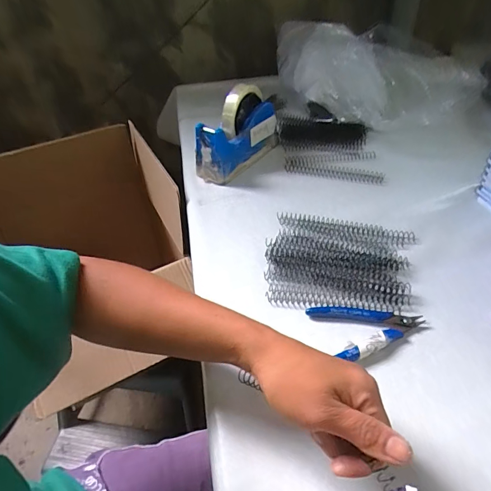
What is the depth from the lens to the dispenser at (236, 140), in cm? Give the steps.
Edge pixels: (196, 173), (273, 103)
True size parallel to the image plane ≈ 17.1 cm
Size in the image = √((273 - 196)² + (173 - 103)²) = 104 px
Focal length ≈ 370 px
Depth = focal length · true size / size in the image = 370 · 17.1 / 104 = 60.8 cm
